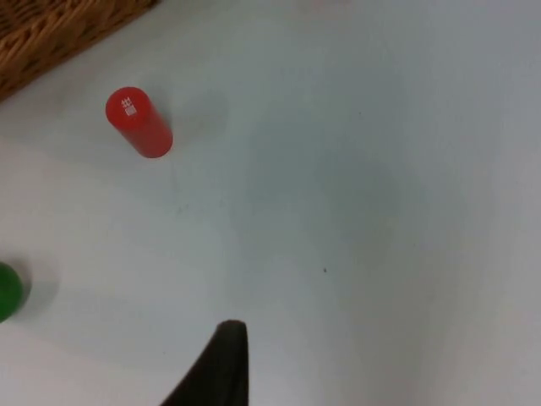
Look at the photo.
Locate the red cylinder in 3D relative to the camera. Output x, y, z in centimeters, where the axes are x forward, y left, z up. [33.0, 8.7, 6.6]
